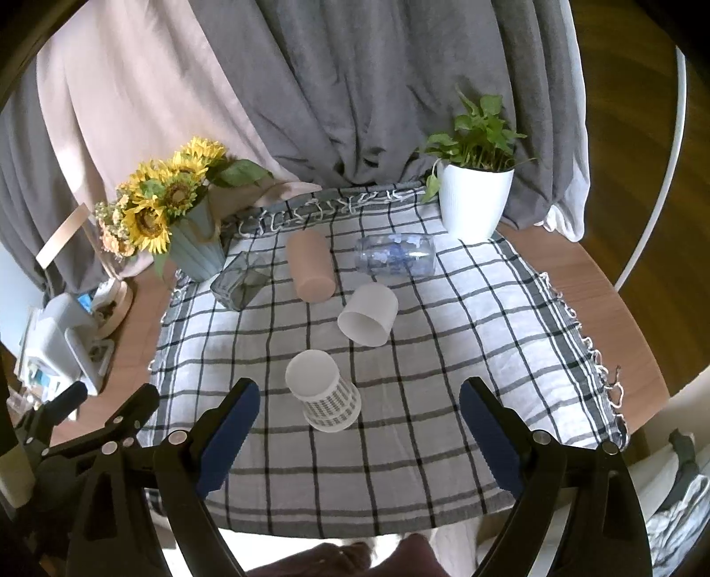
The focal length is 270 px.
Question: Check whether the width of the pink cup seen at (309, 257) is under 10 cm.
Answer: Yes

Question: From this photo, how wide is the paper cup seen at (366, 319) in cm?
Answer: My estimate is 6.1 cm.

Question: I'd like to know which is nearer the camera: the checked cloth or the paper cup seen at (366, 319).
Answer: Should be the checked cloth.

